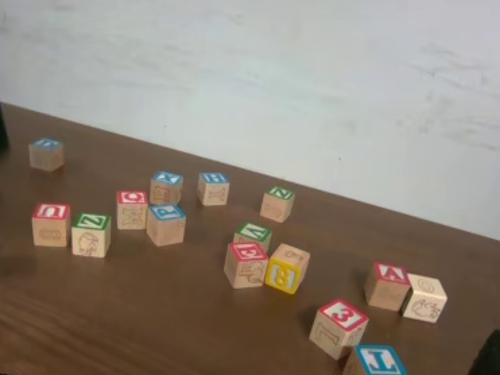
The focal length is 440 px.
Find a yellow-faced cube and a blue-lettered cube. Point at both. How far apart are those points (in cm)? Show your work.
Yellow-faced cube: pixel (290, 261), depth ≈ 40.0 cm
Blue-lettered cube: pixel (166, 220), depth ≈ 43.4 cm
Gap across the image ≈ 12.3 cm
Depth gap = 43.4 - 40.0 = 3.4 cm
Total distance = √(gap across the image² + depth gap²) = √(12.3² + 3.4²) = 12.8 cm
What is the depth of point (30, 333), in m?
0.322
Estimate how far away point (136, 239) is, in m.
0.451
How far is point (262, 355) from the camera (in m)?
0.336
